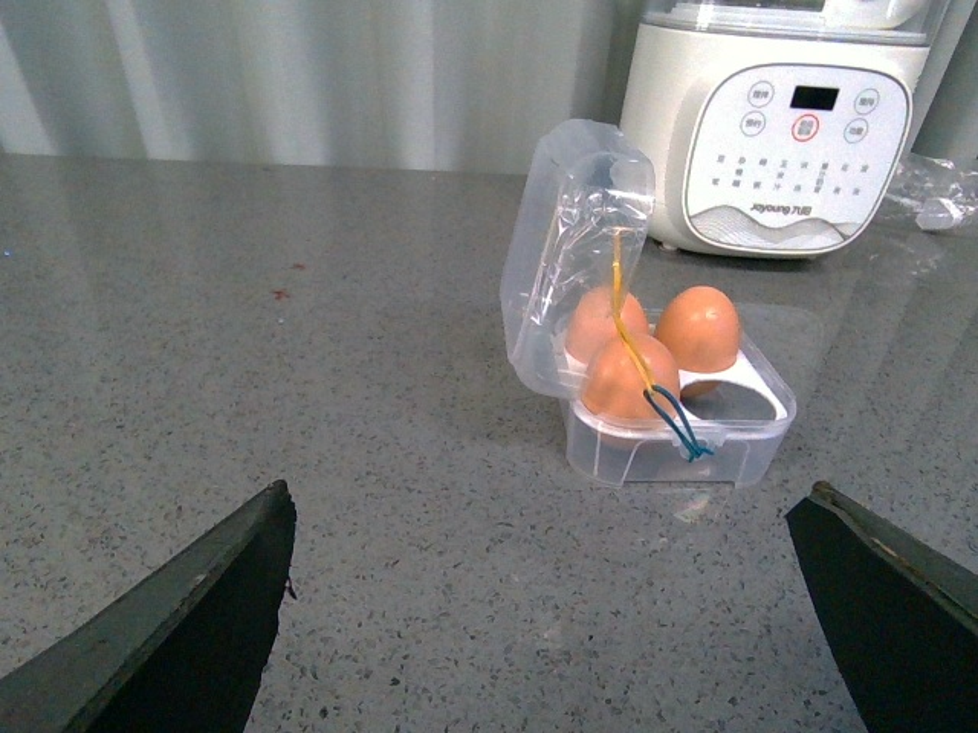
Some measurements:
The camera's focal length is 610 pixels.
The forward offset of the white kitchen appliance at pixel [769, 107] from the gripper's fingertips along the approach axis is 0.377 m.
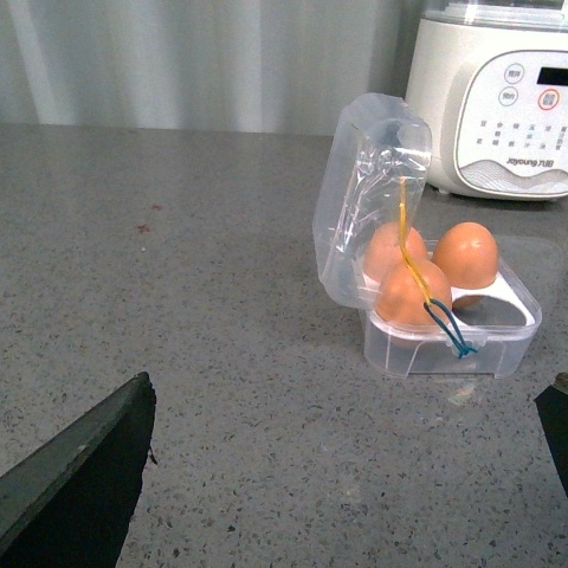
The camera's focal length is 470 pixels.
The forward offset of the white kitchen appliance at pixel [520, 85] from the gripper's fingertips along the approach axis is 0.377 m.
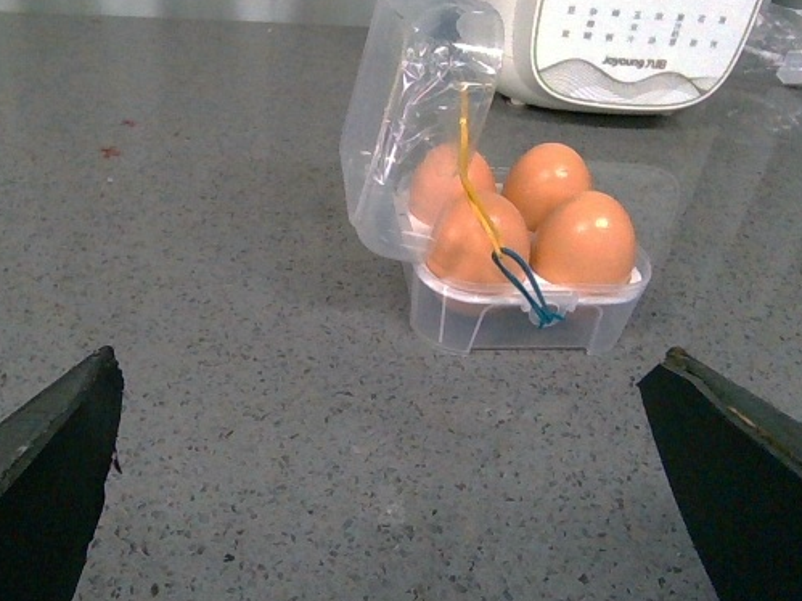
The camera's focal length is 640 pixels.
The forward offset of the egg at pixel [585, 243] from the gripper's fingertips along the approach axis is 0.135 m.
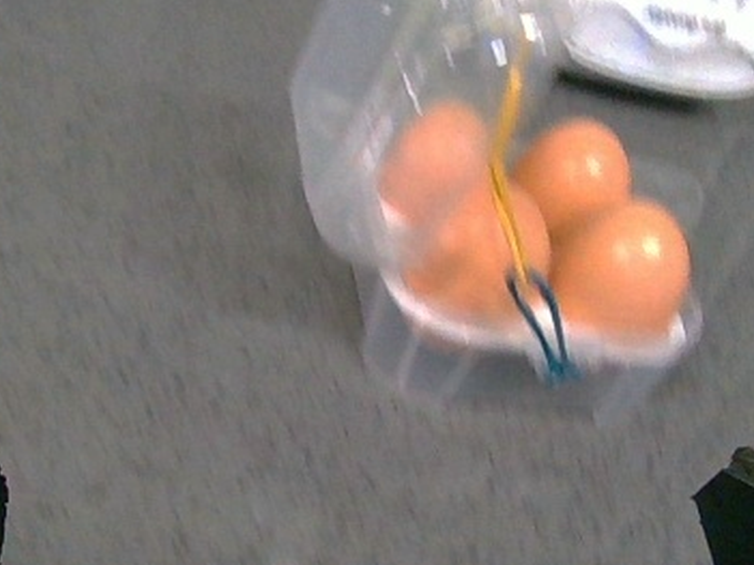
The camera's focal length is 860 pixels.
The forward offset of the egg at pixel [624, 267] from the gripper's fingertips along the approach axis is 0.129 m.
